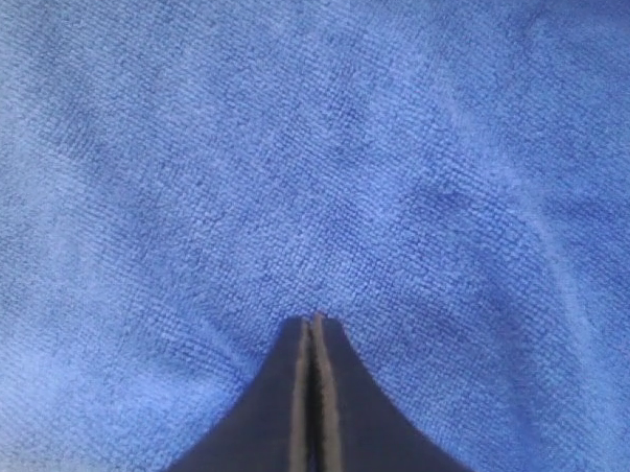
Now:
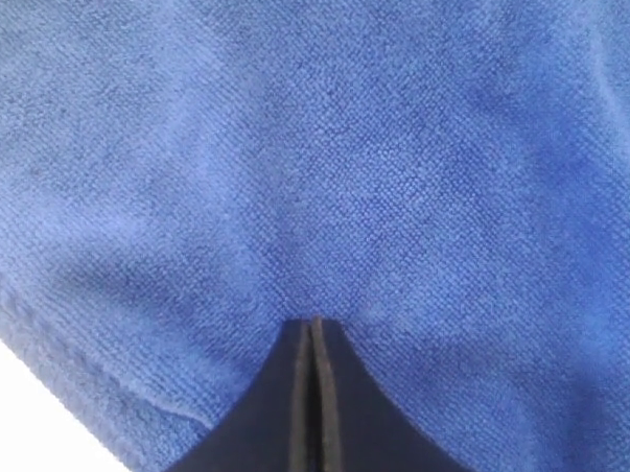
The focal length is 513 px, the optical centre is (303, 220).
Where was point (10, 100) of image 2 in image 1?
out of view
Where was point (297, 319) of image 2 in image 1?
moved
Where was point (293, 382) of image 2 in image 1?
on the gripper
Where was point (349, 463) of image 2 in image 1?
on the gripper
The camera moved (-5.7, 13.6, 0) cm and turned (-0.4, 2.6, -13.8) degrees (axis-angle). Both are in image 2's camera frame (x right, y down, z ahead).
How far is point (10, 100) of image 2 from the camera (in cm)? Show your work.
Match in image 1: out of view, so can't triangulate
Depth by eye ≈ 11.7 cm
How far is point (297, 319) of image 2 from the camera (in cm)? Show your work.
Match in image 1: it moved, so can't triangulate
Depth by eye ≈ 11.7 cm
